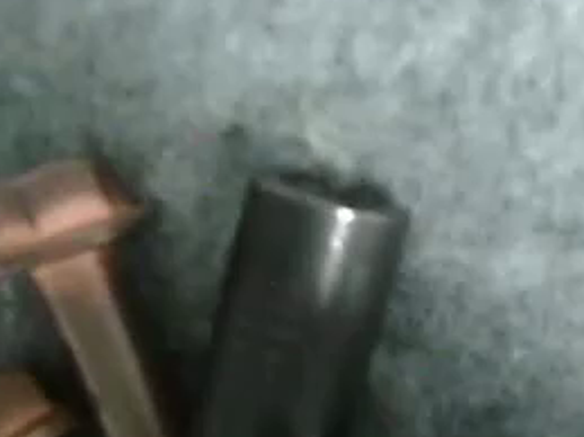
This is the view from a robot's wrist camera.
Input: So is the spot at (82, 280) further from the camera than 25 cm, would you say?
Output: No.
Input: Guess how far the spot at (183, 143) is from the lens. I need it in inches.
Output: Somewhere near 4.1 in.
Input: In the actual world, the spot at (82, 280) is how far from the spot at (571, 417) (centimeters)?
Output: About 4.9 cm, straight-line.
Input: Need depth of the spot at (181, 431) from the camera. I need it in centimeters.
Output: Maybe 10.5 cm.
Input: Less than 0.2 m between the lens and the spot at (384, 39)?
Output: Yes.
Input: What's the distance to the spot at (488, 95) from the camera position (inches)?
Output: Somewhere near 3.7 in.
